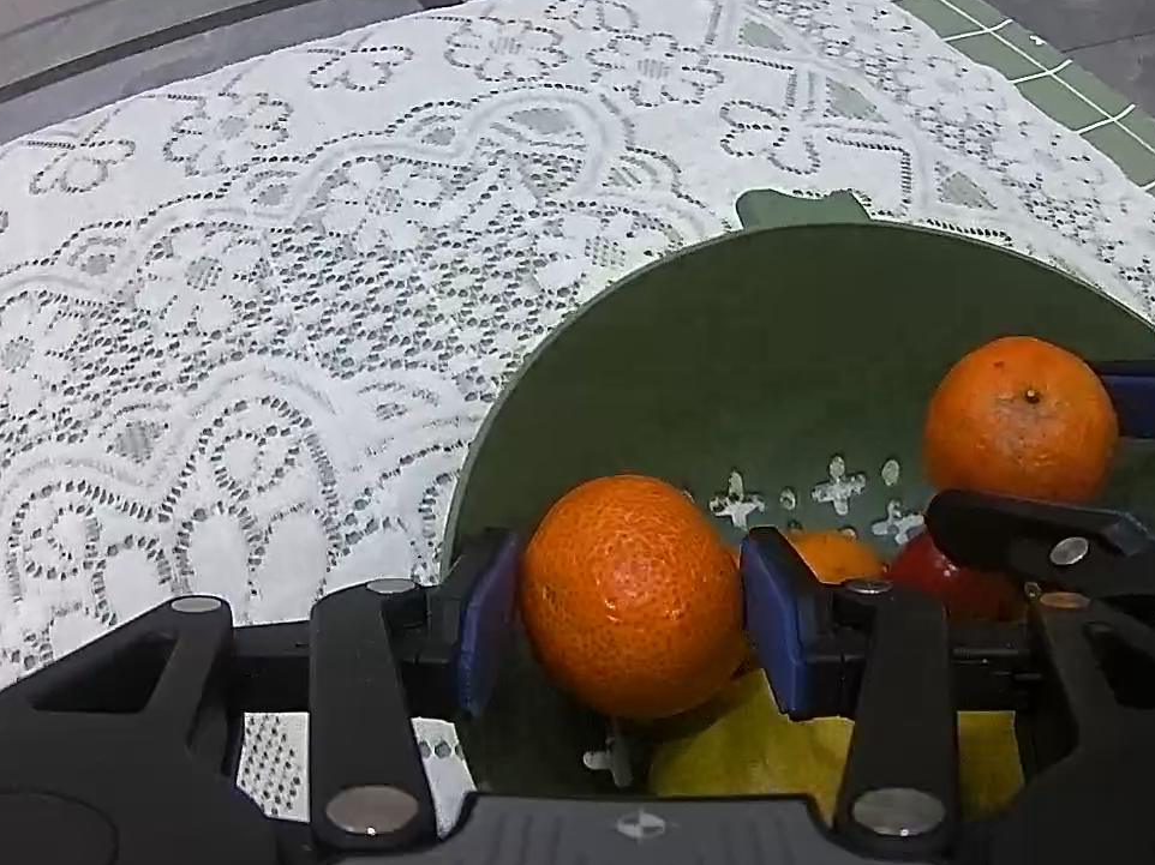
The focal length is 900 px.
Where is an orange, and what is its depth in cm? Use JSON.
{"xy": [630, 588], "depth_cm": 14.1}
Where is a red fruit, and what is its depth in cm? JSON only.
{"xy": [970, 594], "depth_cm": 18.4}
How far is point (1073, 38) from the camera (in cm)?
148.6
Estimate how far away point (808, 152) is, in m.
0.386
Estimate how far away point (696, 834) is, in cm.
5.9
